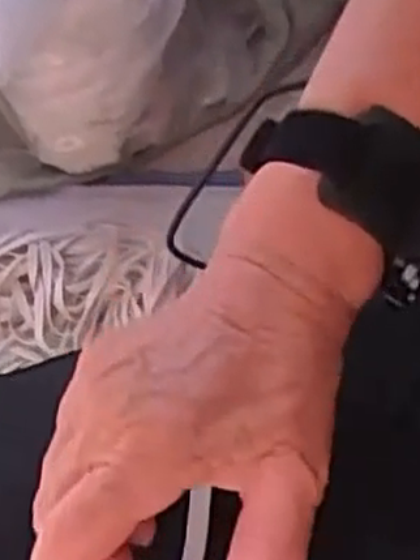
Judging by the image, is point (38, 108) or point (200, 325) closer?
point (200, 325)

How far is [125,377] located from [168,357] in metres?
0.015

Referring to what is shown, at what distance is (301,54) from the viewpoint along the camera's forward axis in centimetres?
98.2

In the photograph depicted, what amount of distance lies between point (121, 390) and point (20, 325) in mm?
535

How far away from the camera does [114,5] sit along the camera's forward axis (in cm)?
85.9

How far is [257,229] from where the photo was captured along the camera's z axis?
0.306 metres

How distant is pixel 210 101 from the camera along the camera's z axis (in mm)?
987

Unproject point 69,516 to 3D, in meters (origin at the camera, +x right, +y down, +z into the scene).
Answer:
(-0.041, 0.069, 0.276)

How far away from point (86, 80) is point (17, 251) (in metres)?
0.179

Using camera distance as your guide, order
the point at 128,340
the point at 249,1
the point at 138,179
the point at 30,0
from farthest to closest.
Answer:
the point at 249,1 > the point at 138,179 > the point at 30,0 > the point at 128,340

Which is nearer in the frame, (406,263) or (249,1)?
(406,263)

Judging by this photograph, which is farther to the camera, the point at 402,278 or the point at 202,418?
the point at 402,278

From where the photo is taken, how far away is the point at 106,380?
0.298 metres

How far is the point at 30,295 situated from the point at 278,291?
0.542 metres

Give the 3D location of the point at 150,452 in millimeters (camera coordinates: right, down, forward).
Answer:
(-17, 50, 274)

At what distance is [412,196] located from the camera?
0.312 m

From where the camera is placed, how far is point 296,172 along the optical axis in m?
0.299

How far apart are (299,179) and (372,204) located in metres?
0.025

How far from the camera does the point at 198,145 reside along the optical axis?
3.062 feet

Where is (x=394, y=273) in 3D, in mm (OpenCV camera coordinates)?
(62, -2, 319)

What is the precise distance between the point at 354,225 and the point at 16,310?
0.552m

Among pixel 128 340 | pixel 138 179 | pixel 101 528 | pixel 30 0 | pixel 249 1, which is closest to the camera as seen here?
pixel 101 528

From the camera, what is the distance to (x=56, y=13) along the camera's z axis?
31.98 inches
